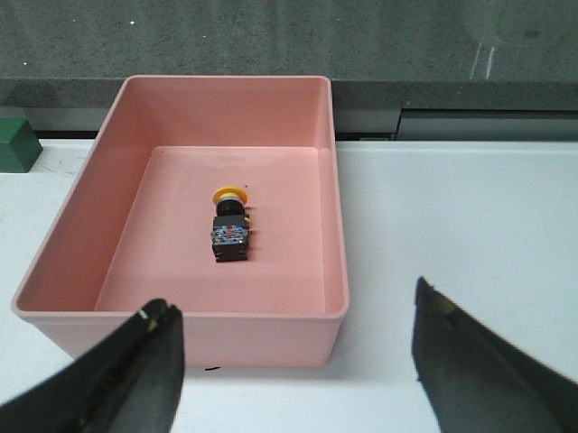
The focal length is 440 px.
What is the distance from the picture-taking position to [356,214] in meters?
0.511

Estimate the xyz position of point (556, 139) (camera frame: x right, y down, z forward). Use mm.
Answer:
(363, -89, 602)

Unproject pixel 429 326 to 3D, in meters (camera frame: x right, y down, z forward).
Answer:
(0.035, 0.029, 0.108)

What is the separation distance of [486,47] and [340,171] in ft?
0.848

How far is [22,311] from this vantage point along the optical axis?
31.2cm

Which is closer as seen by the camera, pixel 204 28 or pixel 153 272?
pixel 153 272

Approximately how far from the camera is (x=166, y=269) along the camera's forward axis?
1.493ft

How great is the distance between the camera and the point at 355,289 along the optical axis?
1.450ft

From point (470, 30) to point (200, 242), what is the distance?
1.550 feet

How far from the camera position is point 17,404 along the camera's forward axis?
6.9cm

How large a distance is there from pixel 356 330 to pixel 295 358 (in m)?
0.073

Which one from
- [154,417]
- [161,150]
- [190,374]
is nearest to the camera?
[154,417]

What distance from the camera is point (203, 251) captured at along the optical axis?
0.472m

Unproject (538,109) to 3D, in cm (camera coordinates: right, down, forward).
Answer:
(31.5, -12.0, 56.1)

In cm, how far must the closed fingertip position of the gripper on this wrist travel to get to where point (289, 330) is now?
21.4

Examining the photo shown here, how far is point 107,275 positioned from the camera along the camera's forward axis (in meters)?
0.448

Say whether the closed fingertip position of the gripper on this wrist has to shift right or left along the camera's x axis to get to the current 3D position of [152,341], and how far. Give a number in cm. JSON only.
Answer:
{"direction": "left", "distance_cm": 3.3}

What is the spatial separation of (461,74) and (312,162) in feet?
0.684

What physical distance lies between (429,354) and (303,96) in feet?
1.501

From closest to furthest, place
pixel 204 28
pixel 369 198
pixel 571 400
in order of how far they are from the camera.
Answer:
1. pixel 571 400
2. pixel 369 198
3. pixel 204 28

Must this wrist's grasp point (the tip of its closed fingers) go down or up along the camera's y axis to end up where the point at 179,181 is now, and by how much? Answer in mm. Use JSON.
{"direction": "up", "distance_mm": 61}

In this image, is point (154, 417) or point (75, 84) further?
point (75, 84)

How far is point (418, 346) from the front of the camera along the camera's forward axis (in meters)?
0.120

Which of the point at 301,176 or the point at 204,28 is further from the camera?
the point at 204,28

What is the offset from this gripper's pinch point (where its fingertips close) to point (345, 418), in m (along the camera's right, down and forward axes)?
(0.044, 0.138, 0.243)

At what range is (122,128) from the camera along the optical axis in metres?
0.494

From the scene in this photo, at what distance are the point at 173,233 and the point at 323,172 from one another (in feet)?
0.585
